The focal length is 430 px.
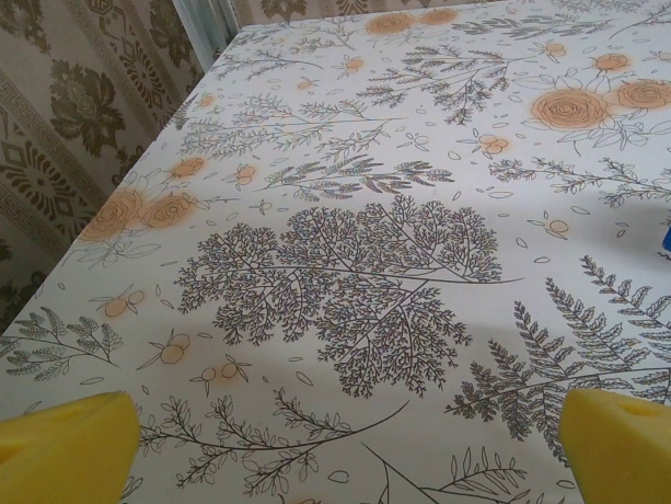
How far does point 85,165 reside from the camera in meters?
0.332

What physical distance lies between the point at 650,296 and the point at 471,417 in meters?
0.087

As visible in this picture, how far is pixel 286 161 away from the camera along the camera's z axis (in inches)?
10.36

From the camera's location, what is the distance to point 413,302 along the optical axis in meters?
0.182

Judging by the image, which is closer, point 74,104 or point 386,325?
point 386,325

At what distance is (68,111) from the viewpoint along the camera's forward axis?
0.316 metres

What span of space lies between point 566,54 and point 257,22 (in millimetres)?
311

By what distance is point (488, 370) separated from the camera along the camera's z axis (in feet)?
0.515

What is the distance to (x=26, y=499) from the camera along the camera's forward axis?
0.063m

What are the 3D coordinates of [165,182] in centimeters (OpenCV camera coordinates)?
(-10.9, -4.5, 27.5)

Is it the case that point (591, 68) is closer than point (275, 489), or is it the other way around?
point (275, 489)

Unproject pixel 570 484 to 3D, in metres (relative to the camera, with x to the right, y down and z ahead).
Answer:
(0.073, 0.072, 0.130)

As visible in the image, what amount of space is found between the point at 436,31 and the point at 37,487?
363mm

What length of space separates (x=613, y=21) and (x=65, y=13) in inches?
15.33

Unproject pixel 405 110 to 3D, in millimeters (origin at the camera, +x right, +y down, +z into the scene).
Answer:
(45, -91, 274)

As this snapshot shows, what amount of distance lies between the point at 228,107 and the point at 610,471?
31.4 cm

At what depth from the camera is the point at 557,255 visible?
0.183 m

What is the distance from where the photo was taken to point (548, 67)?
0.273 meters

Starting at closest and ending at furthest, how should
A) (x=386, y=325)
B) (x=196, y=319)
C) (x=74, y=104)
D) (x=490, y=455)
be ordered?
1. (x=490, y=455)
2. (x=386, y=325)
3. (x=196, y=319)
4. (x=74, y=104)

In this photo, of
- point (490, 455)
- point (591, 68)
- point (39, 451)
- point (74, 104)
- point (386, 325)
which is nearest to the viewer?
point (39, 451)

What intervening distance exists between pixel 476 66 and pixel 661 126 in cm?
11.9

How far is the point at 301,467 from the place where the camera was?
0.149 meters

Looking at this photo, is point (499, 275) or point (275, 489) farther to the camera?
point (499, 275)
